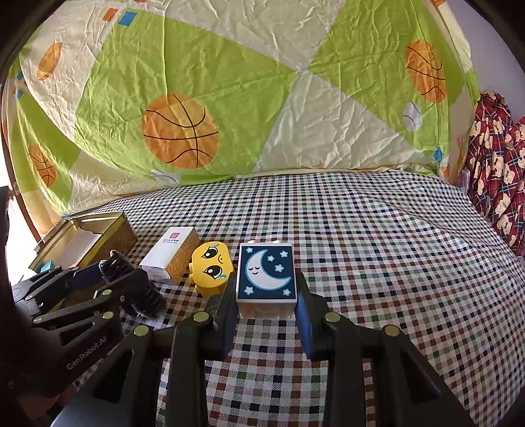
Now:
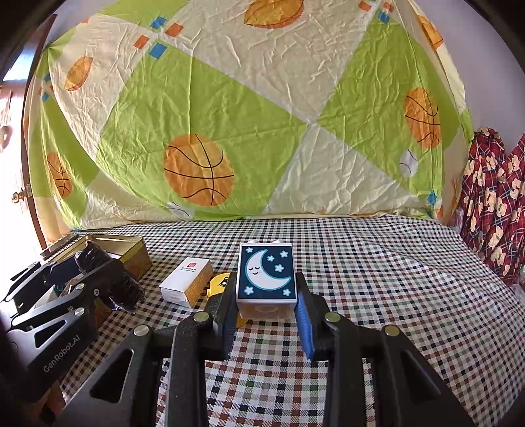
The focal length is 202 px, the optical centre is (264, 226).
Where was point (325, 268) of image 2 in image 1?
[326, 228]
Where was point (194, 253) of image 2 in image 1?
[180, 221]
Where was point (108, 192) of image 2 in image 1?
[91, 170]
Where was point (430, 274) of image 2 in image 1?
[443, 238]
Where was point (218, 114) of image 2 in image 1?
[196, 69]
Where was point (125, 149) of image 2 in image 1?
[102, 123]
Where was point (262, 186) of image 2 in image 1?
[250, 141]
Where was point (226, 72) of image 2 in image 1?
[203, 26]
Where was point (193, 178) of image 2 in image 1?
[175, 141]
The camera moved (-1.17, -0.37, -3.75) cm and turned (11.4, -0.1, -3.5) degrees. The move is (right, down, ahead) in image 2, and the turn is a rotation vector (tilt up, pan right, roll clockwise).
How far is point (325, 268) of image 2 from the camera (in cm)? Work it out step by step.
Same point in image 1: (326, 228)
Lens distortion: small
Without the rotation = (326, 228) rotated by (-11.4, 0.1, 3.5) degrees = (326, 273)
Parallax in y = 273 − 268 = 5 px, too small to triangulate
Depth by eye ≈ 28.0 cm
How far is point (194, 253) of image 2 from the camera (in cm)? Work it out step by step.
Same point in image 1: (180, 221)
Lens distortion: too large to triangulate
Depth by eye ≈ 33.8 cm
